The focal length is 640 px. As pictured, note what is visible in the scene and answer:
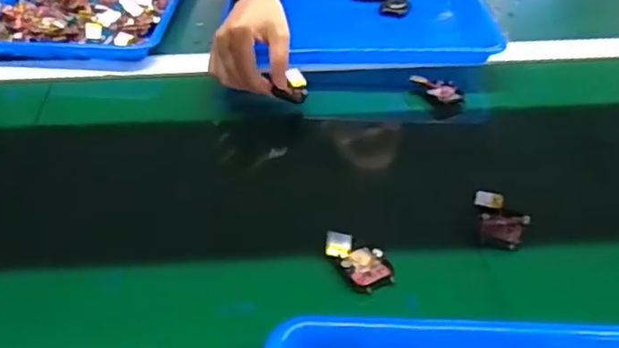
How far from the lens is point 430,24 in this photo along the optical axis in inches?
31.86

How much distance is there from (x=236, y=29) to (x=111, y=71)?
183mm

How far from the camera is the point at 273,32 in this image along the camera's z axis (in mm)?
660

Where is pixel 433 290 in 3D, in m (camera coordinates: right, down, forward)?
(0.093, 0.089, 0.509)

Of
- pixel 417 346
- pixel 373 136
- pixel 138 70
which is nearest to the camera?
pixel 417 346

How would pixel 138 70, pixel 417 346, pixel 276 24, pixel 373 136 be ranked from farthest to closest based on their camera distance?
pixel 373 136
pixel 138 70
pixel 276 24
pixel 417 346

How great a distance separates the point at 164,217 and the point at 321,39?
29.2cm

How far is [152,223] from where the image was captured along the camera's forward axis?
72.9 centimetres

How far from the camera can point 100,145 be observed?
689 mm

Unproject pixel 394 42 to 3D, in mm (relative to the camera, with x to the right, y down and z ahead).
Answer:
(103, -163, 794)

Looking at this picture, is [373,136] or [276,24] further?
[373,136]

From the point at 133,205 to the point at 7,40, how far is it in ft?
0.854

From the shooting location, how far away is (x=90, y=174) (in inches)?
27.47

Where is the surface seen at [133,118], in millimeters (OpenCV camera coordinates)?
(-196, -62, 692)

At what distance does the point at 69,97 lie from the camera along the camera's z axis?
0.690 m

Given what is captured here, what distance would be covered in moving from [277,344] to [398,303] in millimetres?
112

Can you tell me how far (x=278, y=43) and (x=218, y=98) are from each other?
110 mm

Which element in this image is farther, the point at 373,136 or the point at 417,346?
the point at 373,136

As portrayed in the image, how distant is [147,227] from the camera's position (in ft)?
2.398

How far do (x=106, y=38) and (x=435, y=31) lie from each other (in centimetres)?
40.7

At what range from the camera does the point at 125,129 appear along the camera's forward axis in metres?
0.689

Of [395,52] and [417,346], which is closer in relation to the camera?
[417,346]

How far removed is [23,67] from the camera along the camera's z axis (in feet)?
2.374
